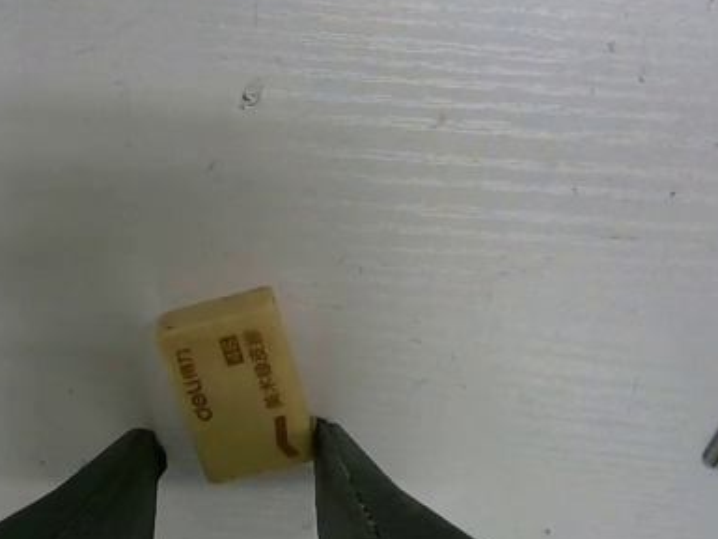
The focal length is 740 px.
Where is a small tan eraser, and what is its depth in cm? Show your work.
Pixel: (226, 349)
Endpoints: (211, 301), (262, 471)
Span in pixels = √((262 − 211)² + (471 − 301)²) = 177 px
True span ≈ 3.6 cm
Depth = focal length × true span ÷ span in pixels = 740 × 3.6 ÷ 177 = 15.1 cm
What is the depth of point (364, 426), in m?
0.151
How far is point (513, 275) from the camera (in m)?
0.137
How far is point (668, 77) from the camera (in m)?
0.123
